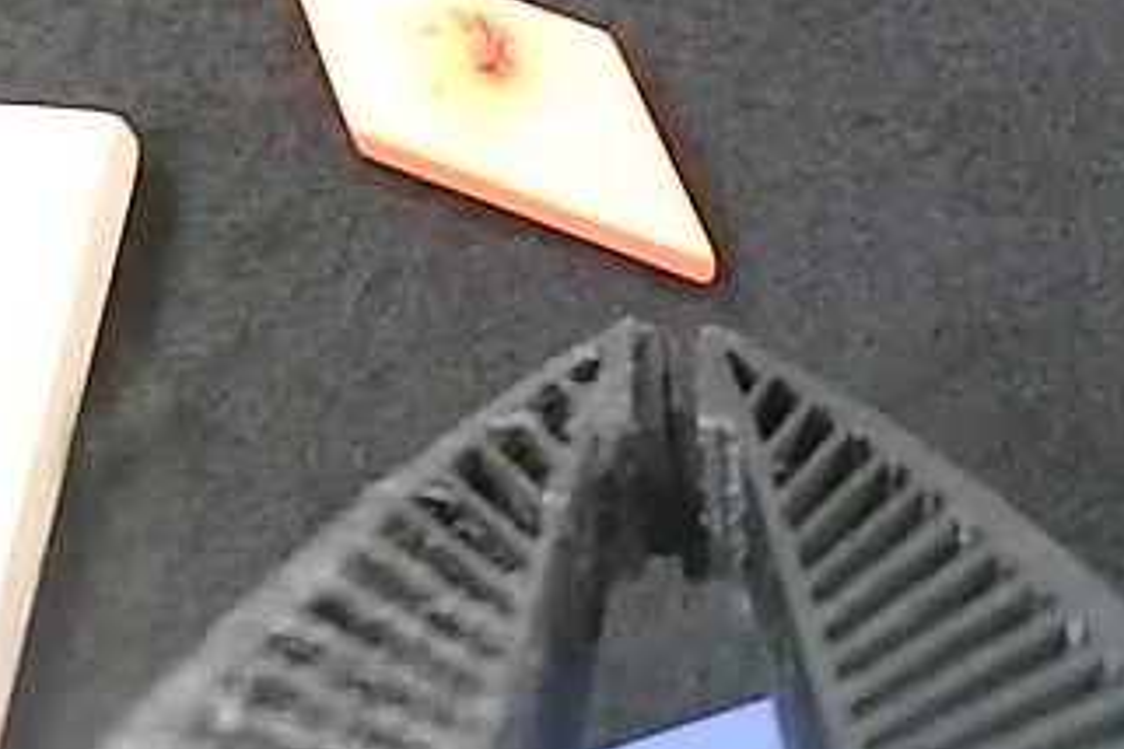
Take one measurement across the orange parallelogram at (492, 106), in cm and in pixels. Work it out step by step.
Real span ≈ 2.6 cm
Edge pixels: (460, 191), (531, 5)
Span in pixels = √((531 - 460)² + (191 - 5)²) = 199 px
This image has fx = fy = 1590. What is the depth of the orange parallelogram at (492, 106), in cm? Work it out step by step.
Depth = focal length · real span / span in pixels = 1590 · 2.6 / 199 = 20.8 cm
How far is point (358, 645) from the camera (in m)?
0.10
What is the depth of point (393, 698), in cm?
9.4
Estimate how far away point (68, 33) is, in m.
0.21
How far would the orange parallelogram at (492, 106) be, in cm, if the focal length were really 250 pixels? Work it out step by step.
Depth = focal length · real span / span in pixels = 250 · 2.6 / 199 = 3.3 cm
